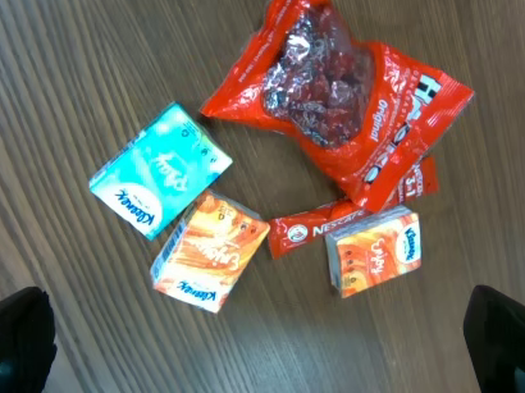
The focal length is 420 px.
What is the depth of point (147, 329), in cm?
30.8
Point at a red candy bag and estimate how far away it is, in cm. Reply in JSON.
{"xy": [331, 90], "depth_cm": 26.6}
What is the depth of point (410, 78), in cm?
28.9
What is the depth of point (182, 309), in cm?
31.2
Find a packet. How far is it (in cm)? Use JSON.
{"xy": [220, 232], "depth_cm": 27.6}
